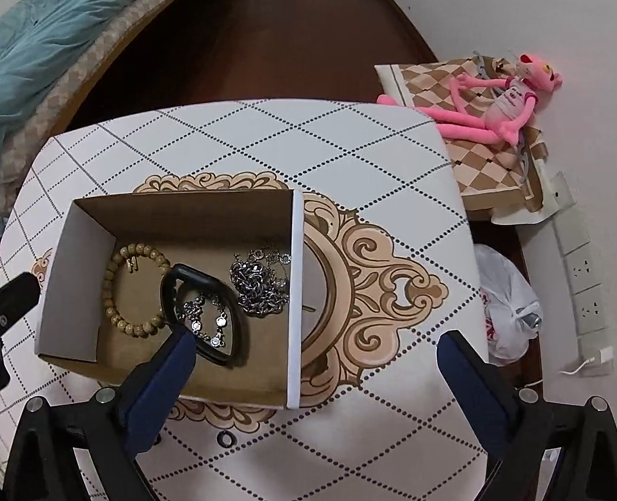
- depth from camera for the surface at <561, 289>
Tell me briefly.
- Roughly 47.0 cm from the viewpoint.
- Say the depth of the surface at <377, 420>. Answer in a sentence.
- Its depth is about 18.1 cm.
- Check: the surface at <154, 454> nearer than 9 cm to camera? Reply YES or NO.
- NO.
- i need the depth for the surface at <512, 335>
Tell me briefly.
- Somewhere near 46.6 cm.
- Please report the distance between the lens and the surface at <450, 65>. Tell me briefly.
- Roughly 63.3 cm from the viewpoint.
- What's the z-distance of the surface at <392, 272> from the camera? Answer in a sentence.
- The depth is 22.4 cm.
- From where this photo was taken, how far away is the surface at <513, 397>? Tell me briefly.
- Roughly 6.1 cm.
